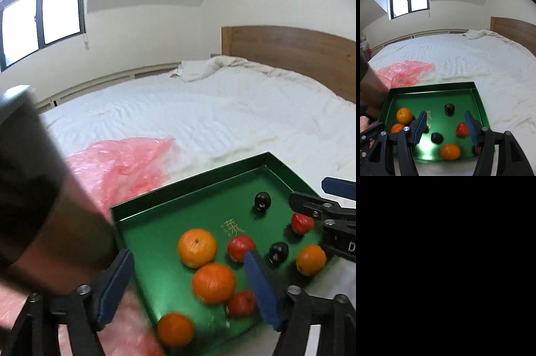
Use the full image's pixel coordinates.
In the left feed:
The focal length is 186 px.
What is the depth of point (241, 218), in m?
0.26
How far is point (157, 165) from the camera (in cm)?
31.0
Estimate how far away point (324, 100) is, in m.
0.49
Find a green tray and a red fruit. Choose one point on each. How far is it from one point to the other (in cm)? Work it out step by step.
Green tray: at (156, 211), depth ≈ 27.4 cm
Red fruit: at (241, 247), depth ≈ 20.2 cm
Offset in the image plane ≈ 11.4 cm
Depth offset = 27.4 − 20.2 = 7.2 cm
Straight-line distance = √(offset in the image plane² + depth offset²) = √(11.4² + 7.2²) = 13.5 cm
